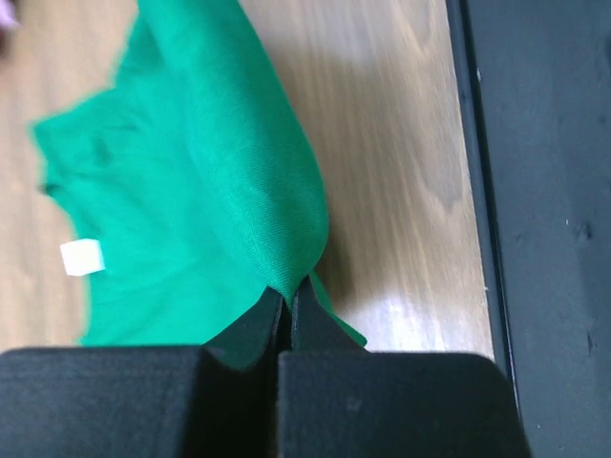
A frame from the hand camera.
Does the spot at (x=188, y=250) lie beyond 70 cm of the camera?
no
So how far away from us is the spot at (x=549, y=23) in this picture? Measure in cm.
about 21.3 cm
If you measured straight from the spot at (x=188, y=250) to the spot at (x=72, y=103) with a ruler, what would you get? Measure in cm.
about 21.9 cm
